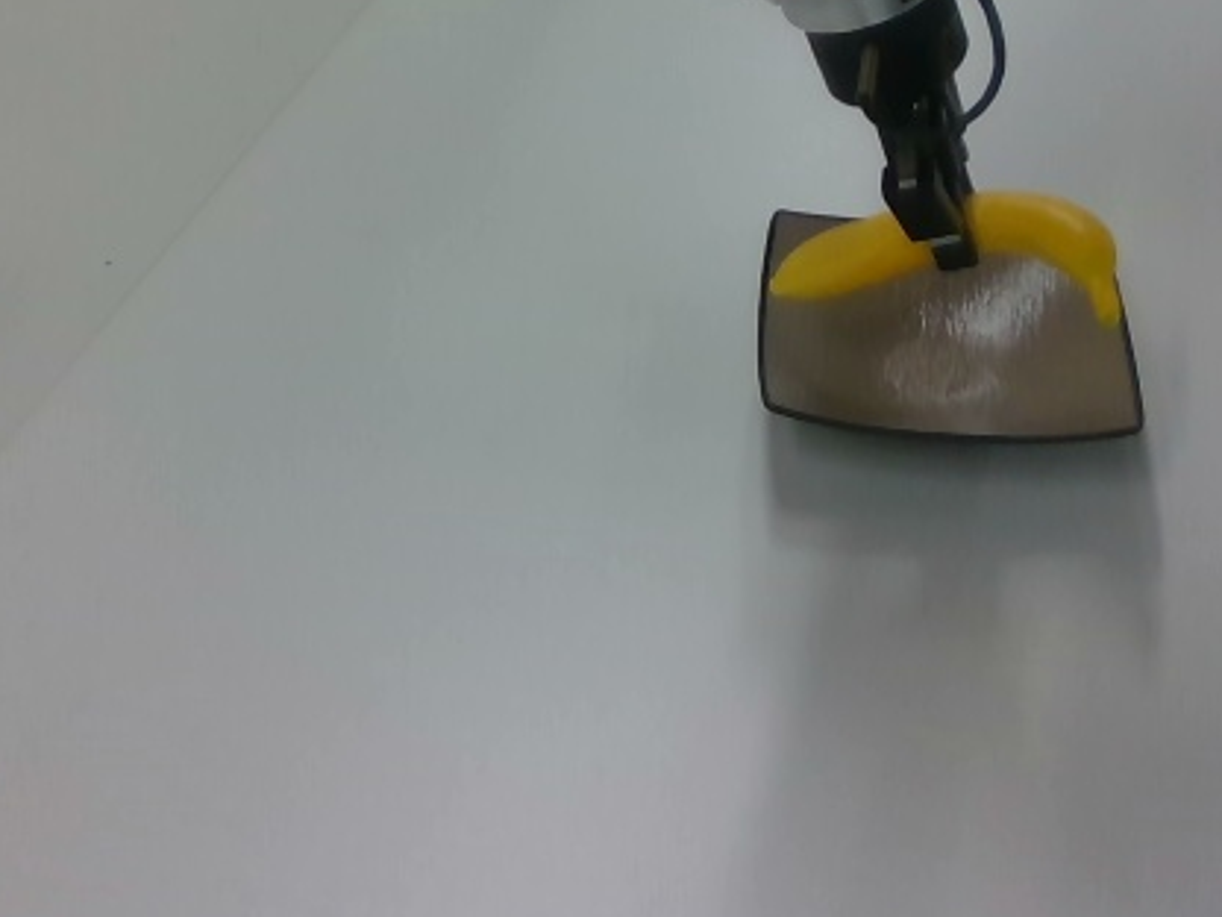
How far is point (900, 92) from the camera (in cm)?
91.6
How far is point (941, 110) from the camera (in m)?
0.941
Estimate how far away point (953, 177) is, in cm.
95.7
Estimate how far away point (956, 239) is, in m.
0.979
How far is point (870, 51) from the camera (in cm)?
90.6
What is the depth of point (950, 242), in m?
0.982
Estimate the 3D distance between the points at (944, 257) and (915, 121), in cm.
10.0
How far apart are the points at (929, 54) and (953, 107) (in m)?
0.078
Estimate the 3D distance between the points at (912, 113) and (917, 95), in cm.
1.1
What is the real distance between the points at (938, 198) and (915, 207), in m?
0.016
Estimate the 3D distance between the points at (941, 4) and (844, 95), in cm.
6.8
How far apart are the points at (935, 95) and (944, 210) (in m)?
0.070
